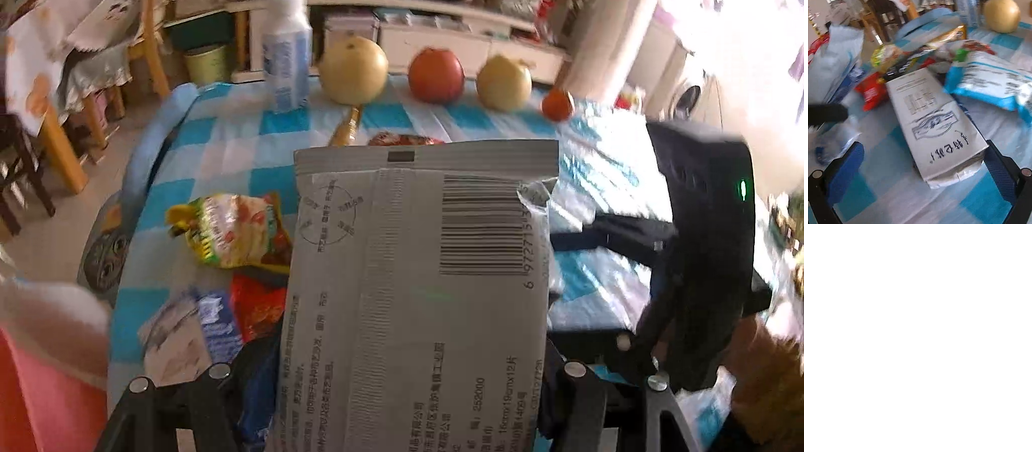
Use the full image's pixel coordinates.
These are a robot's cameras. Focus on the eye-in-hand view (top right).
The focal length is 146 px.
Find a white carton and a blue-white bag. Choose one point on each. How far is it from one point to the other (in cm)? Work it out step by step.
White carton: pixel (935, 120), depth ≈ 11.9 cm
Blue-white bag: pixel (994, 87), depth ≈ 11.1 cm
Difference in the image plane ≈ 5.6 cm
Depth difference = 11.9 − 11.1 = 0.8 cm
Distance = √(difference in the image plane² + depth difference²) = √(5.6² + 0.8²) = 5.7 cm
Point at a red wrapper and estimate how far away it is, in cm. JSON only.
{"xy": [871, 92], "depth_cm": 19.7}
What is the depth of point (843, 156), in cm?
8.4
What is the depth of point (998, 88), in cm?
11.0
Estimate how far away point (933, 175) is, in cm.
9.1
